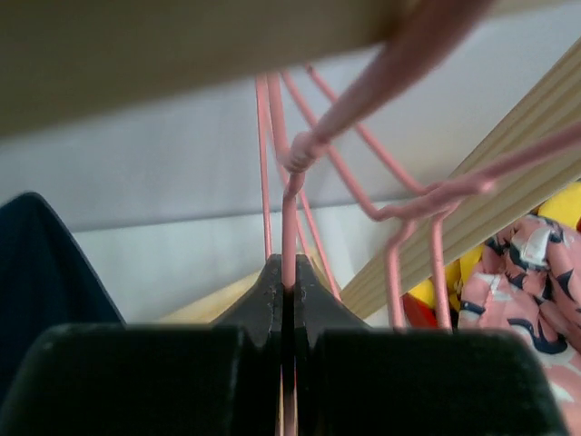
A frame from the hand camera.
Between the surface at (310, 236) and the surface at (465, 277), the nearer to the camera turns out to be the surface at (465, 277).
The range from the camera to the surface at (320, 209) is 679 millimetres.
Of the surface at (490, 48) and the surface at (450, 147), the one in front from the camera's view is the surface at (490, 48).
